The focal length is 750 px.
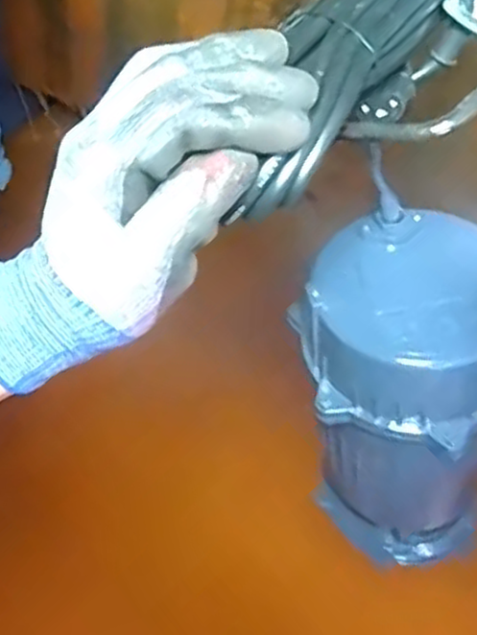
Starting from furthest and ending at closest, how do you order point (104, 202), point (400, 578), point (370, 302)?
point (400, 578) > point (370, 302) > point (104, 202)

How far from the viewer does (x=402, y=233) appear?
545mm

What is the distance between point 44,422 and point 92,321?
1.018m

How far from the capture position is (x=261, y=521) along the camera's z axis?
131.4 cm

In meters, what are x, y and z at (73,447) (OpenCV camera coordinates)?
(-0.283, 0.220, 1.298)

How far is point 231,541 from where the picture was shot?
1309 millimetres

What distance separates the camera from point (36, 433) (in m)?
1.279

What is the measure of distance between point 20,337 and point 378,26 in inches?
8.58

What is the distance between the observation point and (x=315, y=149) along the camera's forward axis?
1.066ft

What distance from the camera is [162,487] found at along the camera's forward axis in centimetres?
132.4

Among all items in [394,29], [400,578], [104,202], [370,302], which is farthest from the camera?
[400,578]

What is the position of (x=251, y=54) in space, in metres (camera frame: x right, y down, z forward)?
(0.006, -0.111, 0.310)

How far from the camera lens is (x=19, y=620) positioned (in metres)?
1.245

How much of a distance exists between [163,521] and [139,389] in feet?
0.713

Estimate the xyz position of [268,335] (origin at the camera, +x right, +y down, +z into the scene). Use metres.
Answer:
(0.048, 0.027, 1.342)

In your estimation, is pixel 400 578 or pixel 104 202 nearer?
pixel 104 202

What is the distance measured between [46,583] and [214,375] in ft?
1.432

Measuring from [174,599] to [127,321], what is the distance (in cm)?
108.4

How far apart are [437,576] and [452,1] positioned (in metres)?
1.024

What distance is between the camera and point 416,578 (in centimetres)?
124.7

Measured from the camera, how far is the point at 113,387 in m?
1.315

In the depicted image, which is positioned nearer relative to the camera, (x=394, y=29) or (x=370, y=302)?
(x=394, y=29)

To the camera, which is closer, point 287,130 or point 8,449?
point 287,130
